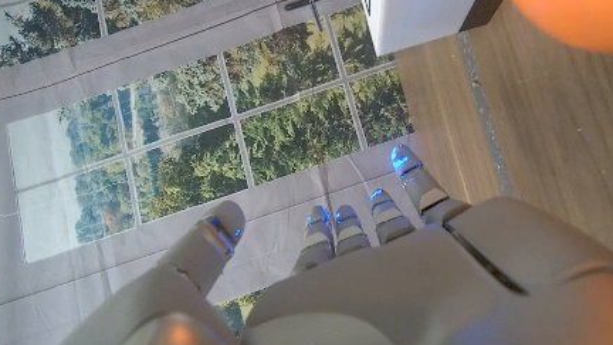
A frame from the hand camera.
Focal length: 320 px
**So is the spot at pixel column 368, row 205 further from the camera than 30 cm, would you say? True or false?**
True

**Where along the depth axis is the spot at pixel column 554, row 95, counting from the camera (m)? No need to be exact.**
Roughly 0.16 m.

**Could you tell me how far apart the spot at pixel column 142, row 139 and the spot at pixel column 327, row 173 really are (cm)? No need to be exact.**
Around 32 cm.

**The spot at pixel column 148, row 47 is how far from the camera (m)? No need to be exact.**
0.59 m.

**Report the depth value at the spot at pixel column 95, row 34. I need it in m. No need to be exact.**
Close to 0.62 m.

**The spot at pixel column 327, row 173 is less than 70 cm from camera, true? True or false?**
True

